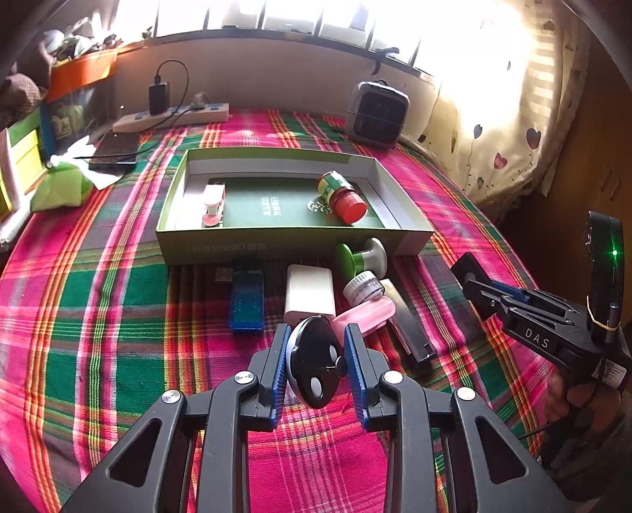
How far is the red-capped bottle at (342,195) from me, looking through this camera?
=> Somewhere near 23.6 cm.
Give the 3D distance separating the shallow green cardboard box at (292,247) and the spot at (467,254).
=> Looks like 17.5 cm.
Let me know the depth of the shallow green cardboard box at (292,247).
=> The camera is 18.5 cm from the shallow green cardboard box at (292,247).
Which is the more distant of the spot at (499,379) and the spot at (197,339)?
=> The spot at (499,379), I'd say.
Nearer to camera: the spot at (397,327), or the spot at (450,242)?
=> I'd say the spot at (397,327).
Next, the distance between the red-capped bottle at (342,195) and the spot at (152,381).
=> That's roughly 22.7 cm.
